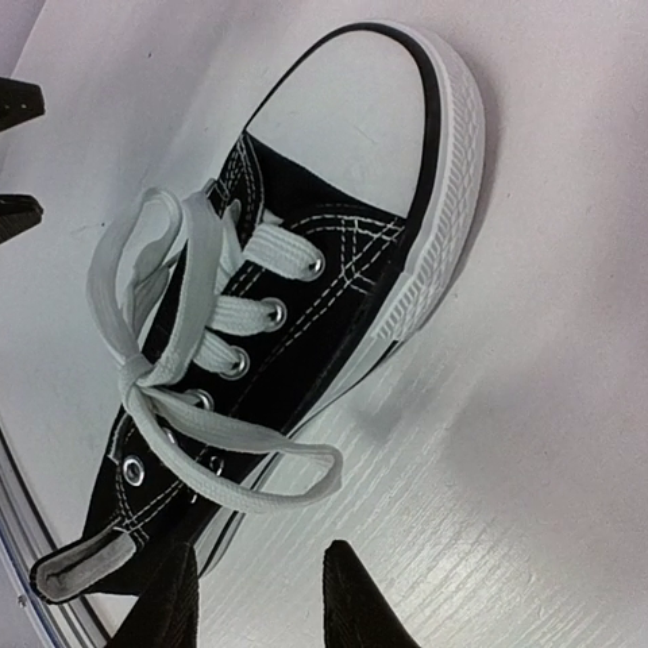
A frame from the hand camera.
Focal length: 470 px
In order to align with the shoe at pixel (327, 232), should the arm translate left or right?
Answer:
right
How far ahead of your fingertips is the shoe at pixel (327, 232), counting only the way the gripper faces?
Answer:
5.1cm
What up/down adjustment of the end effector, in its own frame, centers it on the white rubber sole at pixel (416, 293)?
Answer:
up: 4.2cm
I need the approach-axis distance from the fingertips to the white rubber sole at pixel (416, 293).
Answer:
4.8cm
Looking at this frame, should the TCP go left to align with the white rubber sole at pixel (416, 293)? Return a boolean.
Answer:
false
